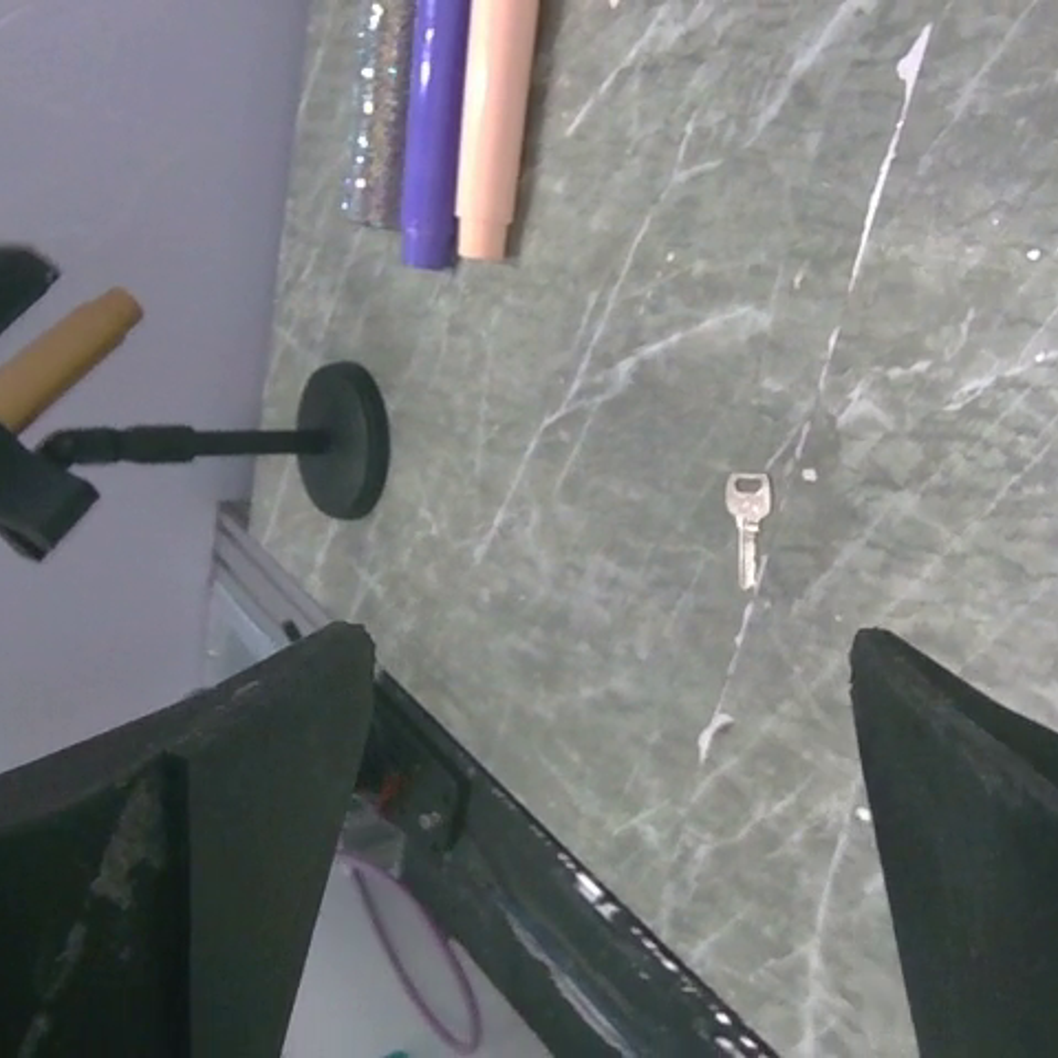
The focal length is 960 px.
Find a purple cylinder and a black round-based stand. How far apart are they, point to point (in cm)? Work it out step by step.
Purple cylinder: at (435, 188), depth ≈ 54.0 cm
Black round-based stand: at (342, 468), depth ≈ 65.5 cm
Gap in the image plane ≈ 17.5 cm
Depth gap = 65.5 − 54.0 = 11.5 cm
Straight-line distance = √(gap in the image plane² + depth gap²) = √(17.5² + 11.5²) = 20.9 cm
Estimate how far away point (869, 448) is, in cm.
38.3
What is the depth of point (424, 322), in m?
0.599
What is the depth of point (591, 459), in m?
0.498
